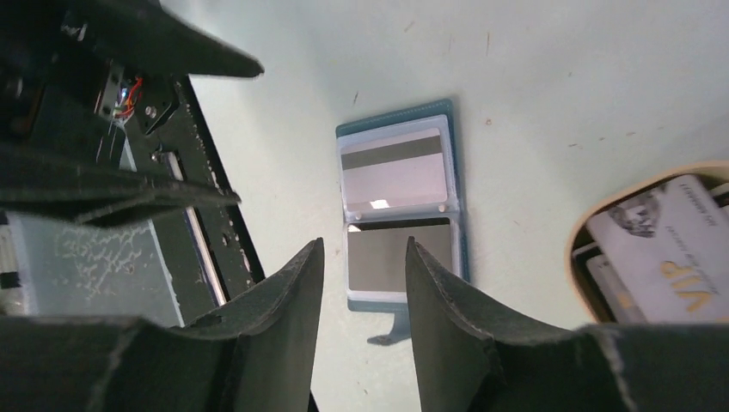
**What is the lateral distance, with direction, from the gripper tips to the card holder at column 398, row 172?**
25 millimeters to the right

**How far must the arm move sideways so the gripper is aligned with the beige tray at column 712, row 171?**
177 millimeters to the right

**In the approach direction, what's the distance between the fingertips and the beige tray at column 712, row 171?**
50 millimeters

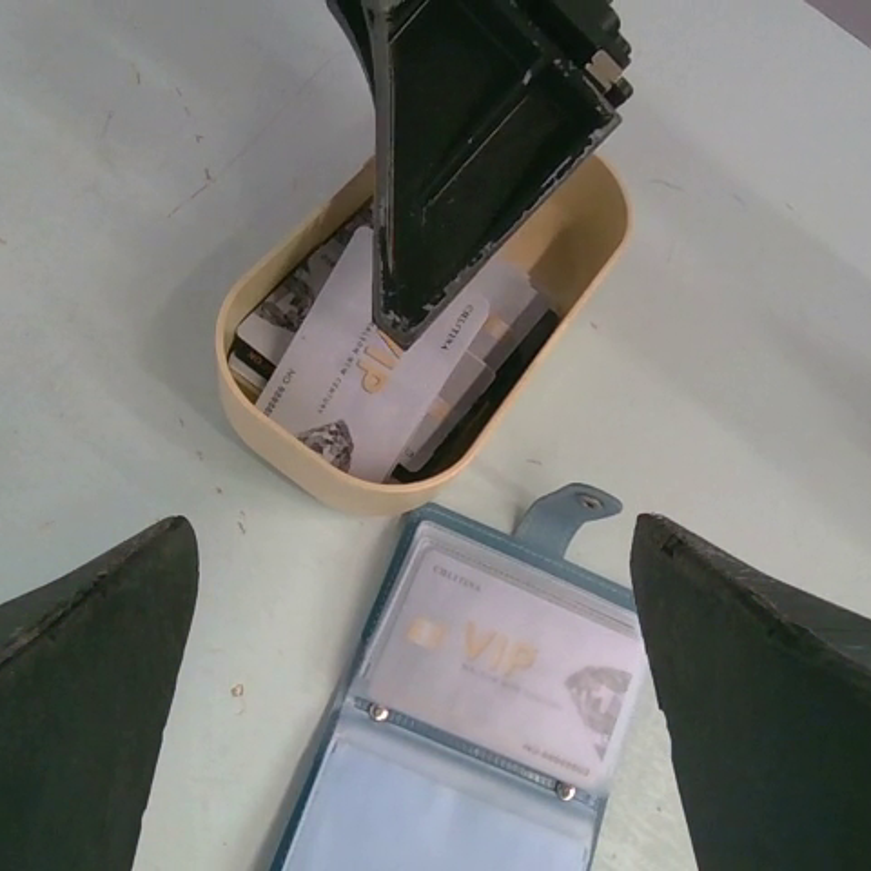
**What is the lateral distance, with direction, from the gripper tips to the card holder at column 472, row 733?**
19 millimeters to the right

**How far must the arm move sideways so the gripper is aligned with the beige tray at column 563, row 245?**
67 millimeters to the right

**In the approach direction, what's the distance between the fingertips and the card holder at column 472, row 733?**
9 millimeters

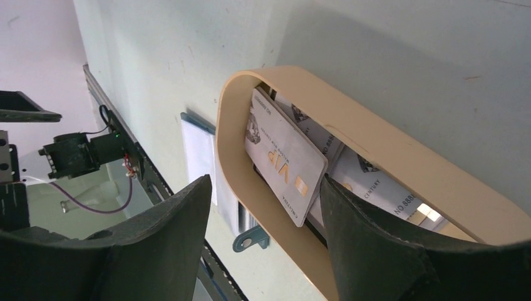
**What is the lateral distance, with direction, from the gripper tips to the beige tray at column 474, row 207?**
76 millimeters to the right

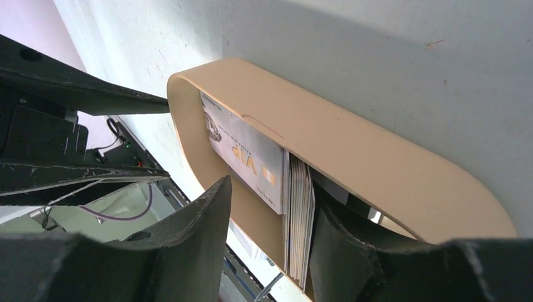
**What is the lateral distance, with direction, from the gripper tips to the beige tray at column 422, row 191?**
50 millimeters to the right

